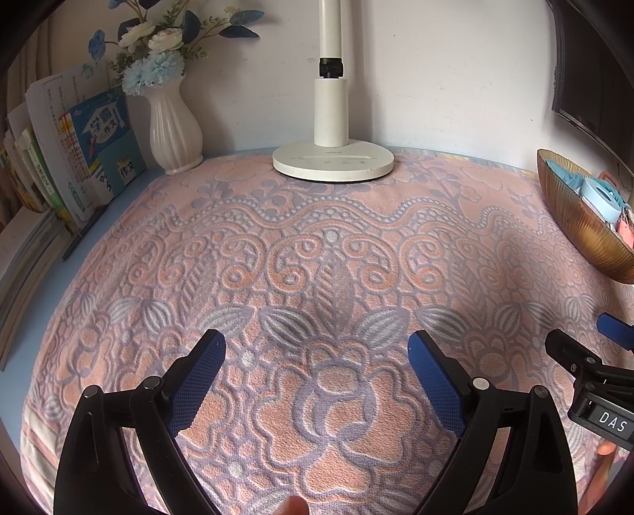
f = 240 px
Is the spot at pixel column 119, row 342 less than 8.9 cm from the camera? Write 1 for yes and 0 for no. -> 0
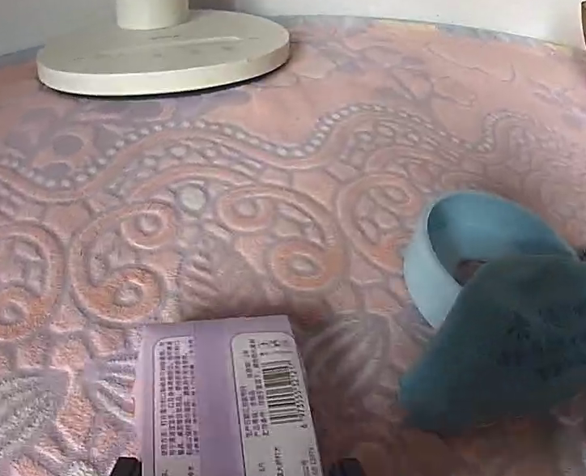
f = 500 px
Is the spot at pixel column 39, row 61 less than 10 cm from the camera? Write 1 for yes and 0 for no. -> 0
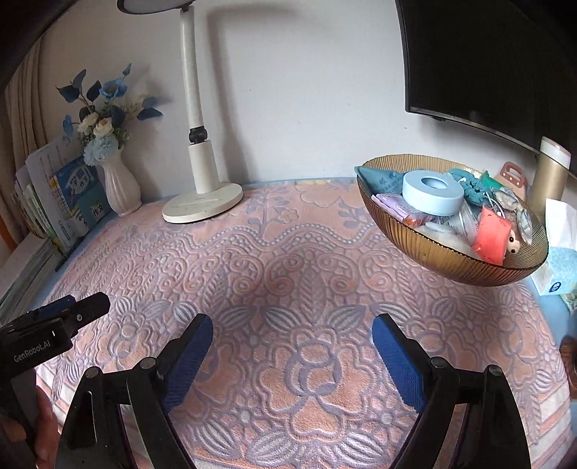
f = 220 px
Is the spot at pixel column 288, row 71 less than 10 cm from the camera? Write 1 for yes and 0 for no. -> 0
